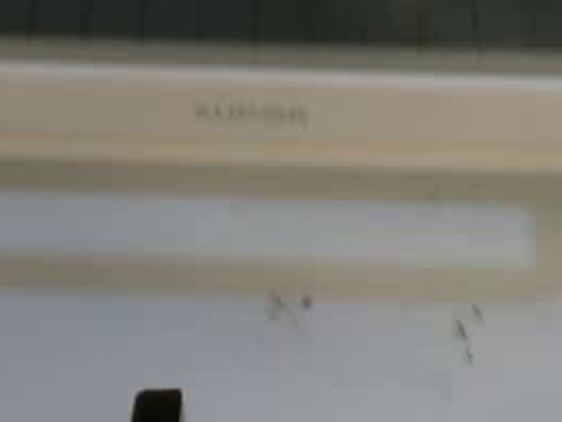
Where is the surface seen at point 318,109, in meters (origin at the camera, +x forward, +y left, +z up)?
(0.462, -0.013, 0.036)

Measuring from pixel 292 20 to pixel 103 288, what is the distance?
14.1cm

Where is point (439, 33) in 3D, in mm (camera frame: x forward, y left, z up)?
(444, -54, 61)

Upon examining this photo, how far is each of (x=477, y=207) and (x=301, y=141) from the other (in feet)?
0.33

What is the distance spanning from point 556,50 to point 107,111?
160 mm

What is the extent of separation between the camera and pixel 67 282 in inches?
20.14

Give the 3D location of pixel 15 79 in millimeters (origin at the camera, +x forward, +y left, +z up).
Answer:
(456, 95, 47)

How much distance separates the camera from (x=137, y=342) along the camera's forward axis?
49.6cm

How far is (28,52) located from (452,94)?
5.96 inches

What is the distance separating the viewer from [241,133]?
18.69 inches

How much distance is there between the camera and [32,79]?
456 millimetres

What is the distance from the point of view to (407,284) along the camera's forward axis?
51.7 cm

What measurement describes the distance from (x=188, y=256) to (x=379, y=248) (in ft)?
0.26

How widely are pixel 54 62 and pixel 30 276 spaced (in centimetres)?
9.8

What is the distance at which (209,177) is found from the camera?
0.55 m

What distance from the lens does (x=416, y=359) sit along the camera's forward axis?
19.51 inches

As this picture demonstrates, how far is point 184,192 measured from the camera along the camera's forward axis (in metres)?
0.54

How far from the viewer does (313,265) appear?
20.51 inches
